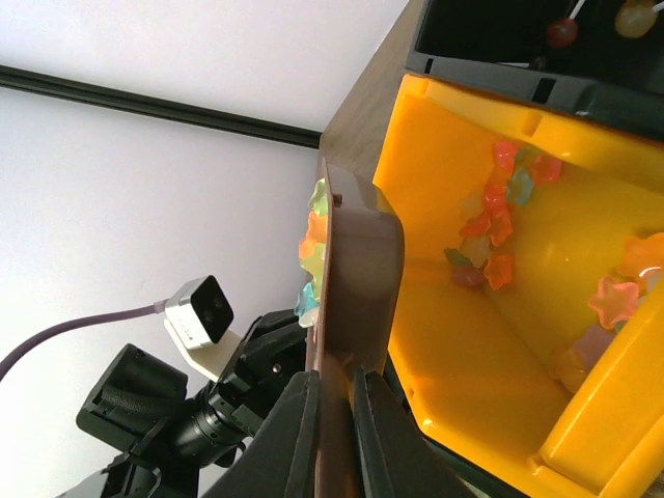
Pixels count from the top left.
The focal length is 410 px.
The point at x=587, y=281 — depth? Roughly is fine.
0.18 m, roughly.

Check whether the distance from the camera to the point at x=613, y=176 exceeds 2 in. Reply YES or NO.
YES

